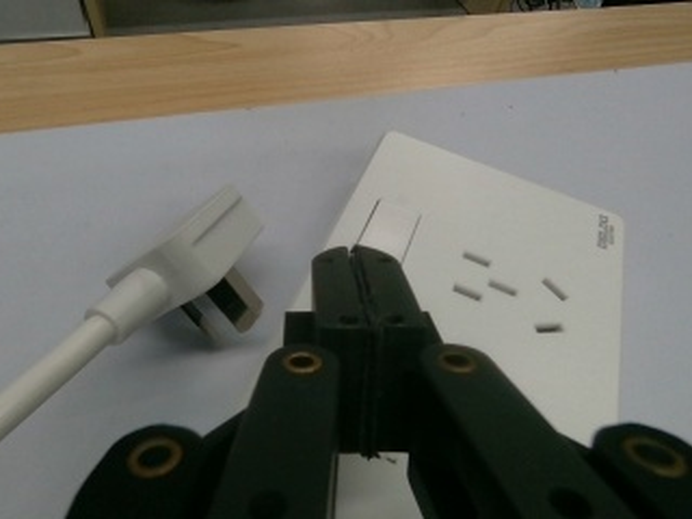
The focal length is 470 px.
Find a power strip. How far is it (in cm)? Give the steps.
Pixel: (494, 314)
Edges: (374, 156), (619, 348)
Span in pixels = √((619 − 374)² + (348 − 156)²) = 311 px
True span ≈ 9.0 cm
Depth = focal length × true span / span in pixels = 470 × 9.0 / 311 = 13.6 cm
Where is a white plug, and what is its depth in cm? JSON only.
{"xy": [197, 264], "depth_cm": 11.3}
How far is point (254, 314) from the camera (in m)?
0.13
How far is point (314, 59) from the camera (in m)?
0.27
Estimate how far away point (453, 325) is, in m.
0.12
